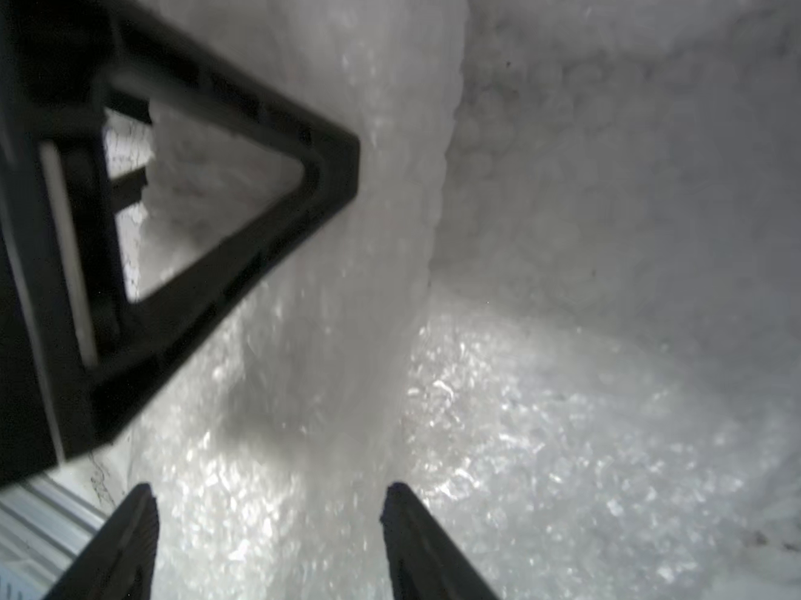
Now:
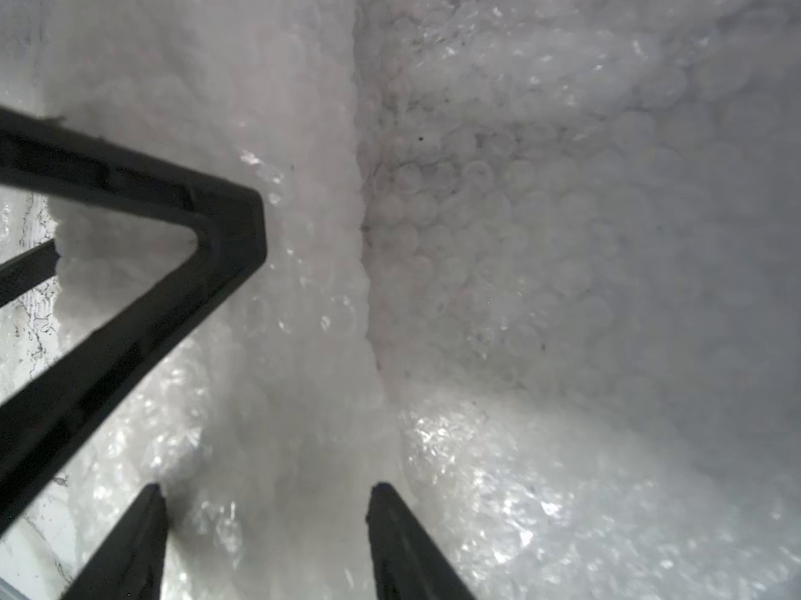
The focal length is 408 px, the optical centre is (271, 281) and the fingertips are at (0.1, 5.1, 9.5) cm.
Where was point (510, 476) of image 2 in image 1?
[540, 385]
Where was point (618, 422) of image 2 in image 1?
[644, 343]
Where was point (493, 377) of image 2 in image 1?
[539, 299]
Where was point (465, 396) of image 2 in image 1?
[509, 315]
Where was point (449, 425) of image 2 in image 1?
[490, 339]
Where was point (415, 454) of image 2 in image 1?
[455, 363]
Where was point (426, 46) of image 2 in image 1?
out of view
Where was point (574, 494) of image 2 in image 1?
[595, 402]
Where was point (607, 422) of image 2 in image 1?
[635, 343]
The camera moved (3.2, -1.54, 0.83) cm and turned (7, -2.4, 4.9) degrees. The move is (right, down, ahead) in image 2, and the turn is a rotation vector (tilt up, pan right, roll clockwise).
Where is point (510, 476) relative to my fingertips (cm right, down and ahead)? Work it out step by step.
In image 1: (540, 385)
Lens distortion: small
With the camera's turn undone = (540, 385) rotated by (-7, 2.4, -4.9) degrees = (587, 418)
Shift in x = 587 - 510 = 77 px
Pixels from centre = 587 - 271 = 316 px
Depth = (focal length × move right - pixels from centre × move ahead) / shift = (408 × 3.2 - 316 × 0.83) / 77 = (1305.6 - 262.28) / 77 = 1043.32 / 77 = 13.5 cm
Right of the camera ≈ 7.9 cm
Down from the camera ≈ 6.1 cm
From the fingertips = (right, down, depth) - fingertips = (7.9, 6.1, 13.5) - (0.1, 5.1, 9.5) = (7.8, 1.0, 4.0) cm
Would the fingertips close on that exact spot? no
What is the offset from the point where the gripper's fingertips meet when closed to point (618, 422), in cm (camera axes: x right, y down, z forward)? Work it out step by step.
In image 1: (644, 343)
Lens distortion: small
With the camera's turn undone = (644, 343) rotated by (-7, 2.4, -4.9) degrees = (692, 363)
Shift in x = 692 - 618 = 74 px
Pixels from centre = 692 - 271 = 421 px
Depth = (focal length × move right - pixels from centre × move ahead) / shift = (408 × 3.2 - 421 × 0.83) / 74 = (1305.6 - 349.43) / 74 = 956.17 / 74 = 12.9 cm
Right of the camera ≈ 11.0 cm
Down from the camera ≈ 4.2 cm
From the fingertips = (right, down, depth) - fingertips = (11.0, 4.2, 12.9) - (0.1, 5.1, 9.5) = (10.9, -0.9, 3.4) cm
Would the fingertips close on that exact spot? no
